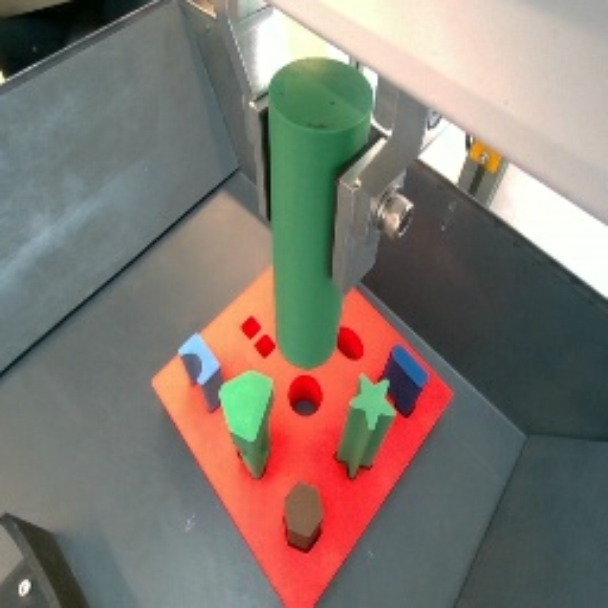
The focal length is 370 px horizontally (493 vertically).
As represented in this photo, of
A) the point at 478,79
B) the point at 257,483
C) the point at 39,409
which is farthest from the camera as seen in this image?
the point at 39,409

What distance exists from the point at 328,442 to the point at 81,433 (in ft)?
0.926

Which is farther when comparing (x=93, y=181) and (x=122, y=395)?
(x=93, y=181)

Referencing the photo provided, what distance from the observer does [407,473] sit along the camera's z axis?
16.09 inches

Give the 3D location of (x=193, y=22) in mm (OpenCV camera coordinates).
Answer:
(-154, -313, 545)

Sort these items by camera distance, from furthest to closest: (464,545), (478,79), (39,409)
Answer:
1. (39,409)
2. (464,545)
3. (478,79)

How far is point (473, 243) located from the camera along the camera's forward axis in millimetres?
388

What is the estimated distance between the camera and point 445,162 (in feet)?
2.005

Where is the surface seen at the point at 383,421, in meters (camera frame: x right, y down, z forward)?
(0.067, 0.069, 0.288)

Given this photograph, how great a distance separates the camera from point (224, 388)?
28.4 centimetres

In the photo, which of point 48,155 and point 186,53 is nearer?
point 48,155

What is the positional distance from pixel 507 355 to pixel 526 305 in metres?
0.055

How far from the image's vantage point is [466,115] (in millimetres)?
66

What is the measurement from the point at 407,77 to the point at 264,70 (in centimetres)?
7.0

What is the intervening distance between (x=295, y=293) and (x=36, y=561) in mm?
323

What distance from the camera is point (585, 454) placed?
368 millimetres

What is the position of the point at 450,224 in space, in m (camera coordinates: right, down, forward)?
(0.165, -0.064, 0.398)

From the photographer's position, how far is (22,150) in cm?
45.4

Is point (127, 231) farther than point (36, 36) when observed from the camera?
No

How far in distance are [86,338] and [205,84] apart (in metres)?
0.332

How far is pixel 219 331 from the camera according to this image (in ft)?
1.384

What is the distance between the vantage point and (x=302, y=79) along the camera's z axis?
4.74 inches

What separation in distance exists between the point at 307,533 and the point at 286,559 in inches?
2.11
